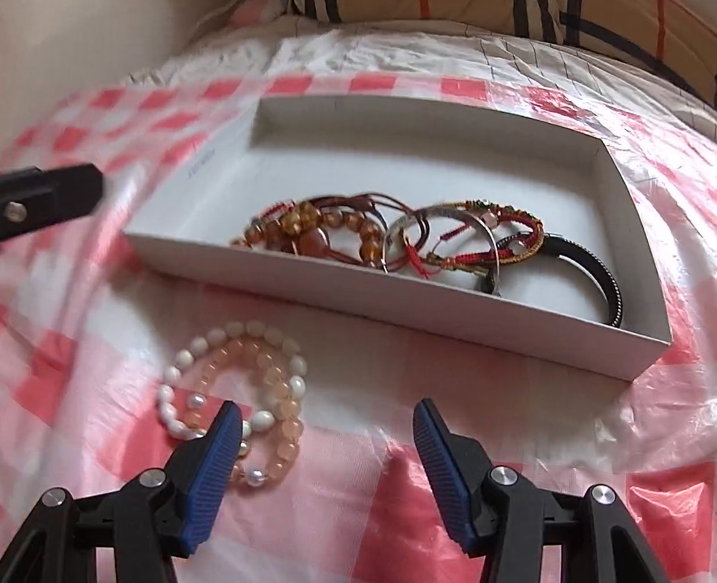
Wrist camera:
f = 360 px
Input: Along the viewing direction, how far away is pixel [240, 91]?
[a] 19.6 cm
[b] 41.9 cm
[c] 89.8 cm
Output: b
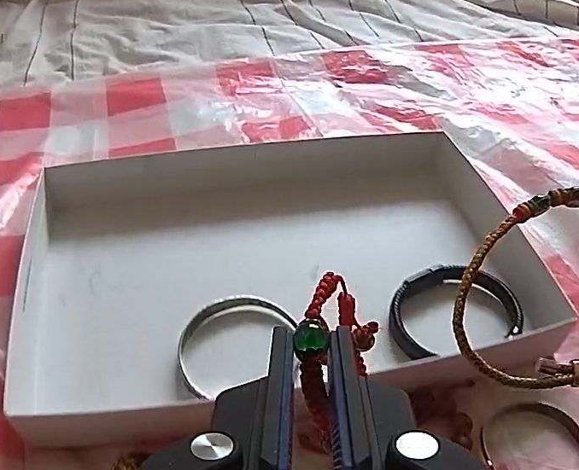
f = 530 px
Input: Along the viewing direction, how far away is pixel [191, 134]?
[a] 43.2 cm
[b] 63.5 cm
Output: a
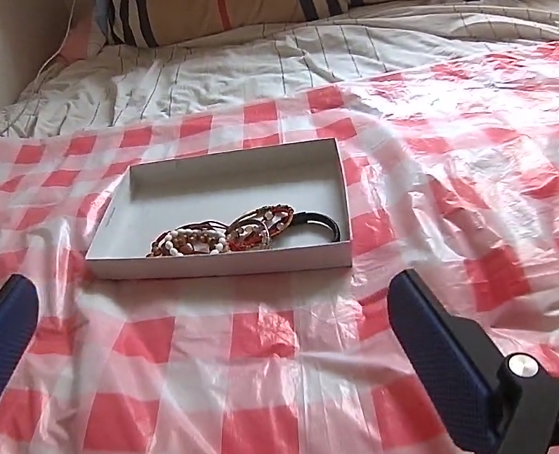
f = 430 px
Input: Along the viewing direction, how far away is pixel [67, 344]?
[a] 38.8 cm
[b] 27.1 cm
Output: a
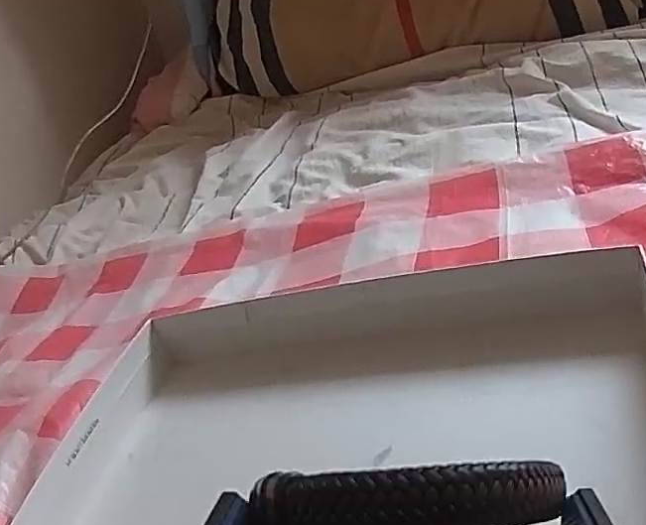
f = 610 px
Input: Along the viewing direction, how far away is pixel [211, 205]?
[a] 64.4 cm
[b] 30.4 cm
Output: a
